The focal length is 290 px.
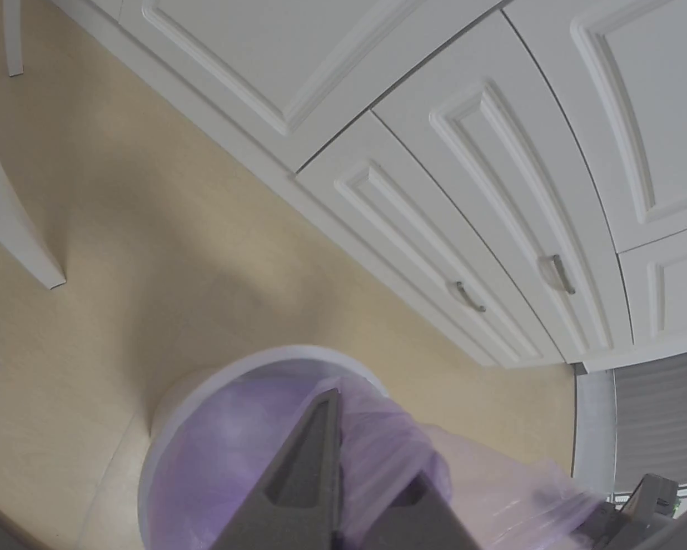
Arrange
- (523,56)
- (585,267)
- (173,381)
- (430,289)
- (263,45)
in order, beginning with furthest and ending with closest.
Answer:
(430,289) → (585,267) → (173,381) → (263,45) → (523,56)

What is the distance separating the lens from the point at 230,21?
26.3 cm

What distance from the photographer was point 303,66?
0.295 metres

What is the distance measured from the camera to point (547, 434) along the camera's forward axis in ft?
3.917

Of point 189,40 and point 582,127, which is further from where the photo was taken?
point 189,40

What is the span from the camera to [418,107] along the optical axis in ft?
0.970

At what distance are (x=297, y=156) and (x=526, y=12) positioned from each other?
350 millimetres

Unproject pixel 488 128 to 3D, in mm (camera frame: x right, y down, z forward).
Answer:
(169, -166, 285)

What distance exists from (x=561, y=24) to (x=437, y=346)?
2.286ft

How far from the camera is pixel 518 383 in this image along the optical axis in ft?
3.400

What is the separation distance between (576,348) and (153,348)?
0.859 metres

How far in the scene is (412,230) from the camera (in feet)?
1.525

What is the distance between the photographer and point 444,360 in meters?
0.735

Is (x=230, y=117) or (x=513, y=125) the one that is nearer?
(x=513, y=125)

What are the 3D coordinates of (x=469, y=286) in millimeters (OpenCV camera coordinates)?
(243, 24, 533)

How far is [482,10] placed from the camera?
18.8 cm

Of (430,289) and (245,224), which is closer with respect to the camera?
(245,224)

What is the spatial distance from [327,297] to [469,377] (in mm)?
544

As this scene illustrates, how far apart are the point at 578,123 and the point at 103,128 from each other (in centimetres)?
65.0

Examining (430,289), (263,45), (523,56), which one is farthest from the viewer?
(430,289)

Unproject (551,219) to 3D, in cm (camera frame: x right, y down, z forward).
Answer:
(29.6, -7.3, 34.9)

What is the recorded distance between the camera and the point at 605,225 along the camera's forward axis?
31.8cm

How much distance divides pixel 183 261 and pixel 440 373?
640 millimetres
